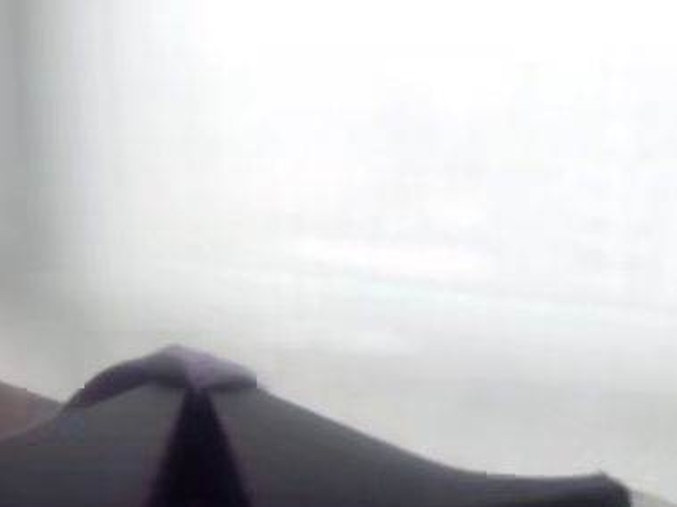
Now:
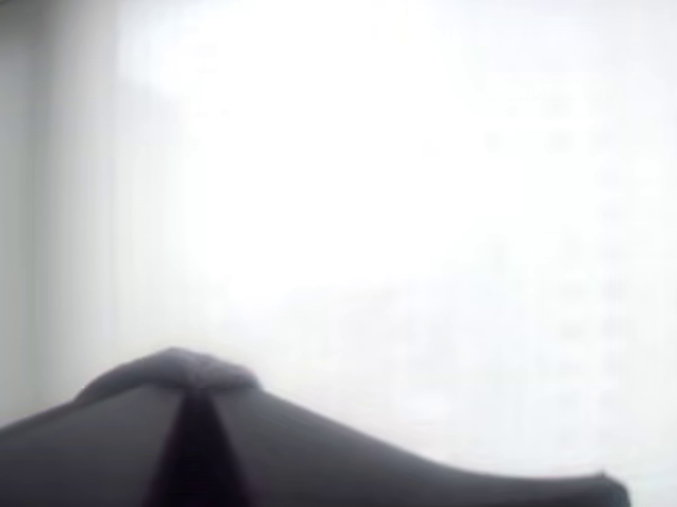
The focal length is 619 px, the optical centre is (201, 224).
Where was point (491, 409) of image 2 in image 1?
[544, 215]
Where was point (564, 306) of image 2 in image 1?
[633, 101]
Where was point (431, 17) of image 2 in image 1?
out of view
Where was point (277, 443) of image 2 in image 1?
on the gripper
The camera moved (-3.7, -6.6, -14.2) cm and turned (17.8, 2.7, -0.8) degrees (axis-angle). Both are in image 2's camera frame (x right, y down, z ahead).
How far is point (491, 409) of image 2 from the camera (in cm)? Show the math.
In image 1: (544, 215)
Lens distortion: too large to triangulate
Depth by eye ≈ 81.9 cm
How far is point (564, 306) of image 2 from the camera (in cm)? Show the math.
In image 1: (633, 101)
Lens distortion: too large to triangulate
Depth by eye ≈ 78.0 cm
